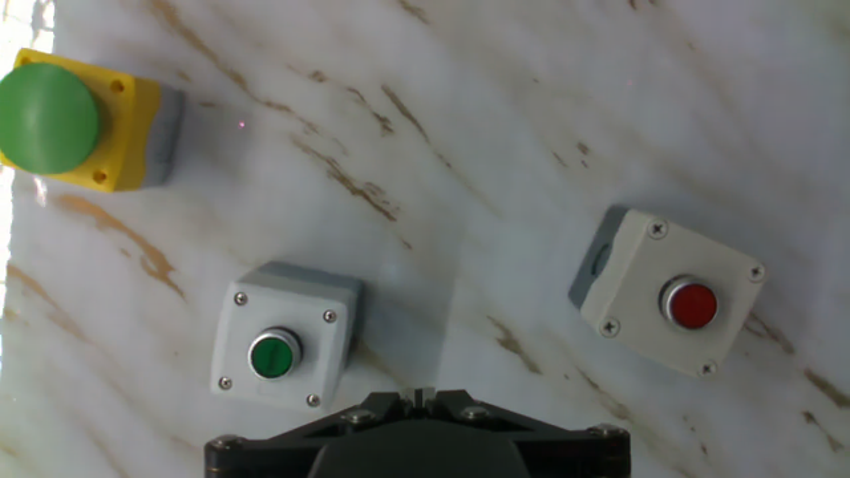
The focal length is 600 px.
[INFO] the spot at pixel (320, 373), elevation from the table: 7.2cm
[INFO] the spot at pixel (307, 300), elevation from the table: 7.2cm
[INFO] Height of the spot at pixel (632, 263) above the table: 8.2cm
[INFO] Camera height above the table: 41.2cm
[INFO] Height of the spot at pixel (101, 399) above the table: 0.0cm
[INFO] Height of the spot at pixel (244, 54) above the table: 0.0cm
